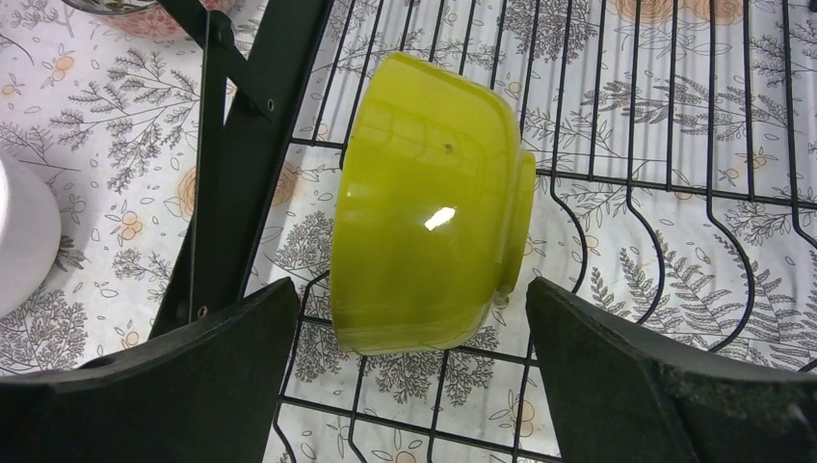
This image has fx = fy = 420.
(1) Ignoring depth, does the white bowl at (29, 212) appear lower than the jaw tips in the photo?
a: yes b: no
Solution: b: no
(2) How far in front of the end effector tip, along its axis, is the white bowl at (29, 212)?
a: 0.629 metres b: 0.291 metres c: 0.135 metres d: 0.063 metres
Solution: d: 0.063 metres
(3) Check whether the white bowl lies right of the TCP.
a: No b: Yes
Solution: a: No
